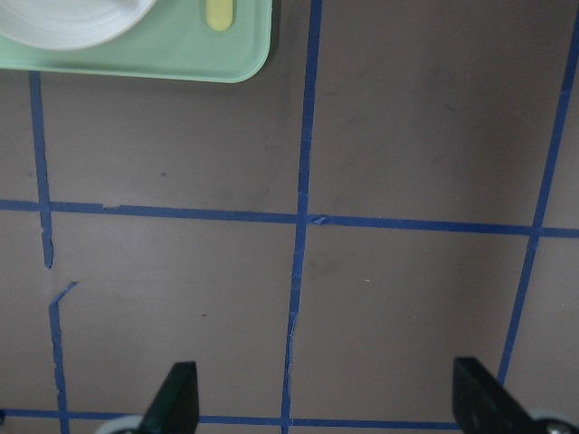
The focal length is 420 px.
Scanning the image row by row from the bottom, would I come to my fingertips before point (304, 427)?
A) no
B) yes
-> A
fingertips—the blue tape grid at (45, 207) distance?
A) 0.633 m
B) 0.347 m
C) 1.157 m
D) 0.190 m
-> B
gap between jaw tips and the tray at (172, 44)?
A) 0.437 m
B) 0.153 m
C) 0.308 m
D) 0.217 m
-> C
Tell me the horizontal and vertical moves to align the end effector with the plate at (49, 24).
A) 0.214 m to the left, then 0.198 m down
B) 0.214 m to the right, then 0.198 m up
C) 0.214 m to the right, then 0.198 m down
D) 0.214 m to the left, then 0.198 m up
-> D
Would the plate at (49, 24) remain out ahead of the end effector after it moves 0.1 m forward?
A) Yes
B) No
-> A
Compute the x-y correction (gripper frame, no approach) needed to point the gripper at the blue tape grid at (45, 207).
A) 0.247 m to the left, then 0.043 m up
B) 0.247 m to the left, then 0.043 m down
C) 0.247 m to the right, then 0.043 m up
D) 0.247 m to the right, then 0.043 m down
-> A
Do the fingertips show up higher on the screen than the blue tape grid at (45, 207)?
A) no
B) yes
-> A
